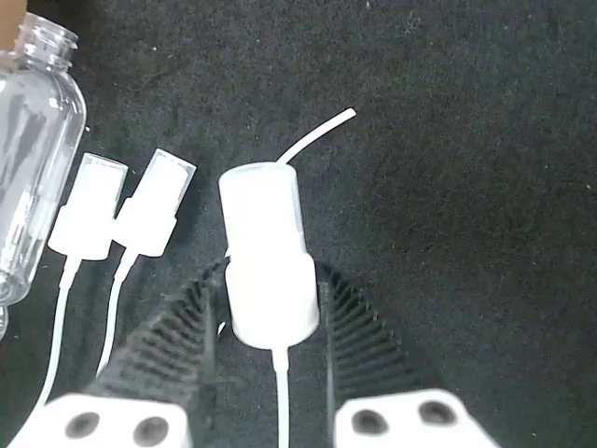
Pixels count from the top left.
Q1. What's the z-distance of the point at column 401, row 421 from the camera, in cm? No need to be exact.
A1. 8 centimeters.

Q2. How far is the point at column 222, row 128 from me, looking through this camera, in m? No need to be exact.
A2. Looks like 0.17 meters.

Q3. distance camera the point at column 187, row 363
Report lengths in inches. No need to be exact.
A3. About 4 inches from the camera.

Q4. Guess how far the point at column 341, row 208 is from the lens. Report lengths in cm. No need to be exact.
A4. The camera is 18 centimeters from the point at column 341, row 208.

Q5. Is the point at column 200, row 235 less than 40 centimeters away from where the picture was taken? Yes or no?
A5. Yes.

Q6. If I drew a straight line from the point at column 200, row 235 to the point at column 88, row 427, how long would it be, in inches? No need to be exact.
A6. About 4 inches apart.

